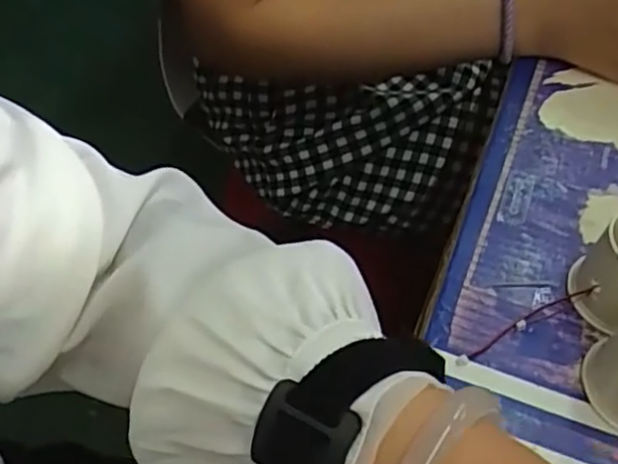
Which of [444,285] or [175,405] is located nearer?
[175,405]

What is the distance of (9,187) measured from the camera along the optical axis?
0.765 feet

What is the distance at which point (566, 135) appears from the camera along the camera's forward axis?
446mm

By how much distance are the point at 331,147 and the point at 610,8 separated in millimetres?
249

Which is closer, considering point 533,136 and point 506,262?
point 506,262

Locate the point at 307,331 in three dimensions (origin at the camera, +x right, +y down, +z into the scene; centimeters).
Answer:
(0.0, 3.6, 23.4)

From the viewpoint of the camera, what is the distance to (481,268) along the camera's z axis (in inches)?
14.63

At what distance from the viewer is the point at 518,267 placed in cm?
37.0

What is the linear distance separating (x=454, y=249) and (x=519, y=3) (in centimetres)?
19.5

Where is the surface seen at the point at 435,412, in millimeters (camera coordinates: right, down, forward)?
(40, 57, 204)

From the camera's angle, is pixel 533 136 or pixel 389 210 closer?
pixel 533 136

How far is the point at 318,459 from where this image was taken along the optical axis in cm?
20.8

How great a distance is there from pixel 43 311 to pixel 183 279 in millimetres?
56

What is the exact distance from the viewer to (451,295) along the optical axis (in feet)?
1.177

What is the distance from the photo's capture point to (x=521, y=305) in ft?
1.164

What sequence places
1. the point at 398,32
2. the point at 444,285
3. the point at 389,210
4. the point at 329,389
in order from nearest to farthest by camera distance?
the point at 329,389, the point at 444,285, the point at 398,32, the point at 389,210

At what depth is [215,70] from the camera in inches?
25.37

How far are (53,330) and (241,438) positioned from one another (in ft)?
0.292

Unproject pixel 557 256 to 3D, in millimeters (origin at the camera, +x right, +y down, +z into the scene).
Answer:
(143, 15, 374)

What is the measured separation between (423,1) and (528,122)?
10.9cm

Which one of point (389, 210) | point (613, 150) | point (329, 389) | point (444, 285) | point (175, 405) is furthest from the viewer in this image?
point (389, 210)

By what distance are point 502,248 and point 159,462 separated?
0.741ft

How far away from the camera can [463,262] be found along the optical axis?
1.227 ft
